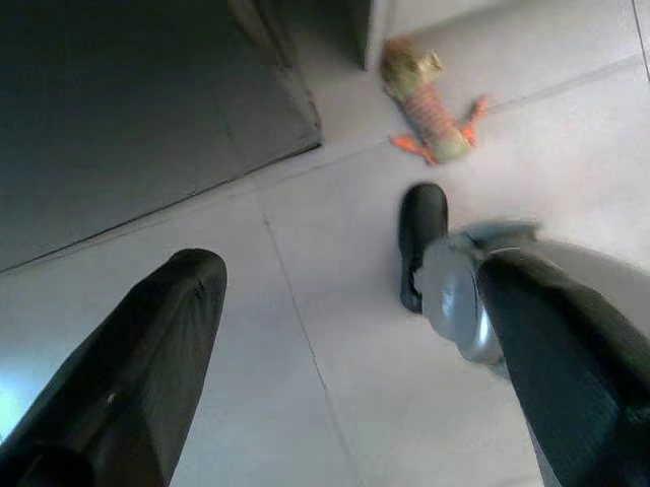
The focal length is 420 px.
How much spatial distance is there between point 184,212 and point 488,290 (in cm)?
58.6

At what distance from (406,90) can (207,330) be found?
1.724ft

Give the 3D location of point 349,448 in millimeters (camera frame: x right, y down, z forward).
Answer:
(35, 330, 659)

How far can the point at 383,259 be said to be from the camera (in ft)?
2.00

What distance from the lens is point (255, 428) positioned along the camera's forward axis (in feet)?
2.18

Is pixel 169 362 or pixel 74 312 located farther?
pixel 74 312

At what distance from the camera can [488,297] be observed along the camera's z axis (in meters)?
0.10

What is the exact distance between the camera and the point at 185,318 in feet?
0.25

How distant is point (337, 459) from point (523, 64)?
0.65 metres

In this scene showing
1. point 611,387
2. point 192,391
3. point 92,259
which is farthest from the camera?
point 92,259

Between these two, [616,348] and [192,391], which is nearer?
[616,348]

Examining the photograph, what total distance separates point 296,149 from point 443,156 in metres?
0.20

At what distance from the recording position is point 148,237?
0.63m

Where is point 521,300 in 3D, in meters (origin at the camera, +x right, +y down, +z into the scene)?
(0.039, 0.012, 0.084)

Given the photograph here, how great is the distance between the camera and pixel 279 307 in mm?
632

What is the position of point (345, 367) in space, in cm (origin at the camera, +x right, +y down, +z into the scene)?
(2.7, 19.3, 63.8)

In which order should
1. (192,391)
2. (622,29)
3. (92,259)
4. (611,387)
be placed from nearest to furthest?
(611,387) → (192,391) → (622,29) → (92,259)

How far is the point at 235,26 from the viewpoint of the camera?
6.76 inches

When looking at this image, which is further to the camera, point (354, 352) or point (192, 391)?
point (354, 352)

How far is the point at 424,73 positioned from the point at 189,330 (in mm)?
539

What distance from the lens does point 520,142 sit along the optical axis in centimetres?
57.6

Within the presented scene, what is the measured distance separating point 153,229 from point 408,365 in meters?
0.44

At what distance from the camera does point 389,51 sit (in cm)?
54.2
